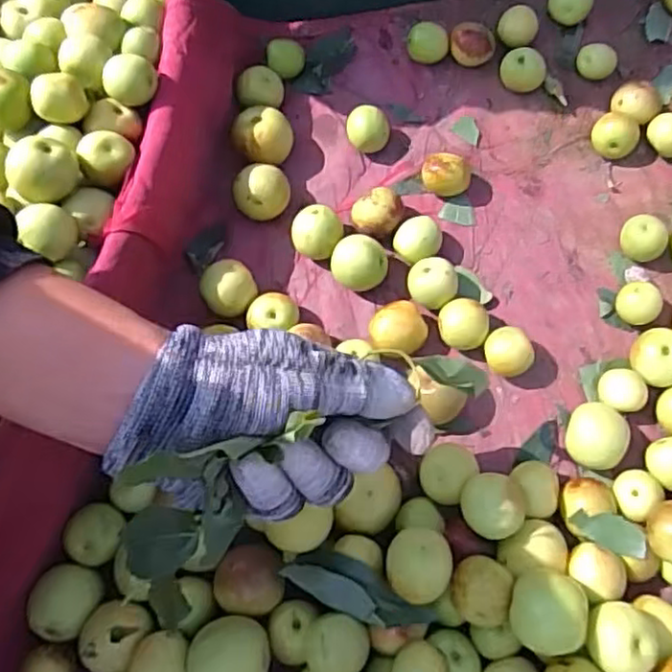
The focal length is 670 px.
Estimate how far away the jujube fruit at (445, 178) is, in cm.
47.4
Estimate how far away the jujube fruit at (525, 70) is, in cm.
50.4
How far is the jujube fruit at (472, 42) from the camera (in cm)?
51.6
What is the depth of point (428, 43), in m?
0.508
